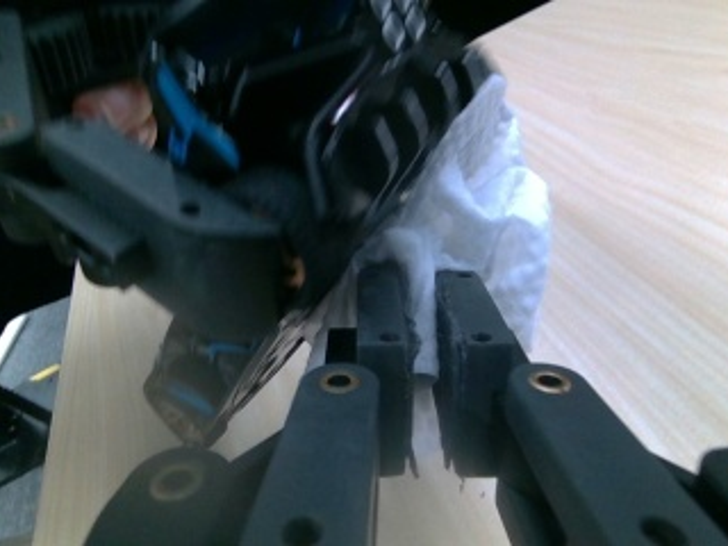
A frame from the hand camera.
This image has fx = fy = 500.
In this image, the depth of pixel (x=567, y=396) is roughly 76 mm.
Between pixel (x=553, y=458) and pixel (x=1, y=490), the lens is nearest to pixel (x=553, y=458).
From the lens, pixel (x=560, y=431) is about 69 mm away.
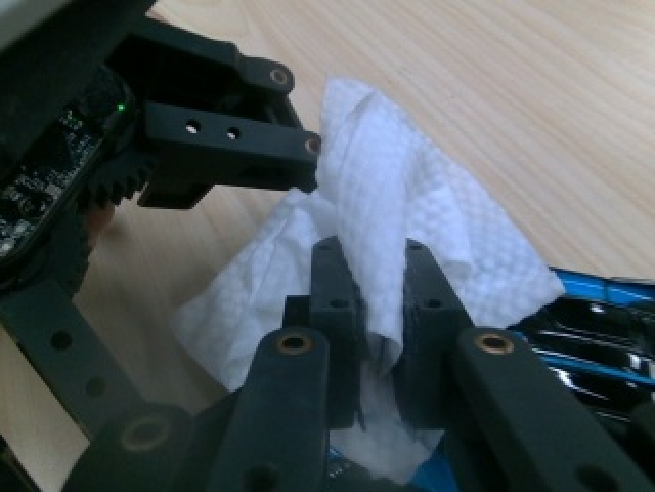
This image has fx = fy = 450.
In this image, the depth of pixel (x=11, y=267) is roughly 77 mm.
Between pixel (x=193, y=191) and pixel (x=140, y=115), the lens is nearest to pixel (x=140, y=115).
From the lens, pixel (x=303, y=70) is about 217 mm away.
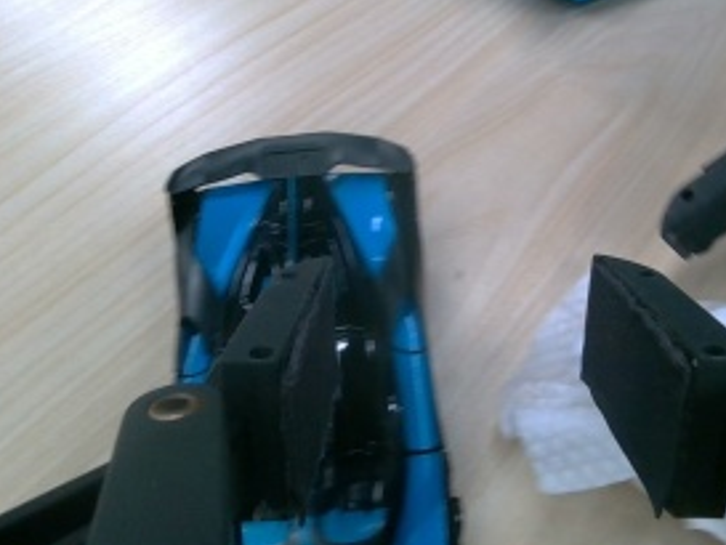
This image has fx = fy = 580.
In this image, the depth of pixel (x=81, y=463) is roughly 159 mm.
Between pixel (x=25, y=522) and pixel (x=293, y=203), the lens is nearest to pixel (x=25, y=522).
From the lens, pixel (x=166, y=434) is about 66 mm away.
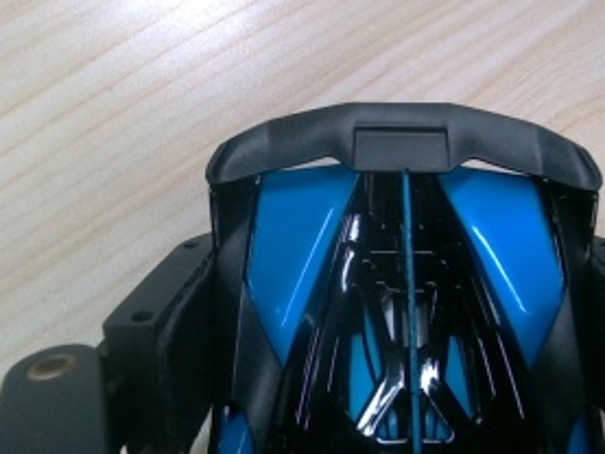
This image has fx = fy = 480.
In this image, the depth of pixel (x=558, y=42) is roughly 133 mm.
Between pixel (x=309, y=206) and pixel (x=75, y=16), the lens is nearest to pixel (x=309, y=206).
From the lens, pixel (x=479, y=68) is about 132 mm away.
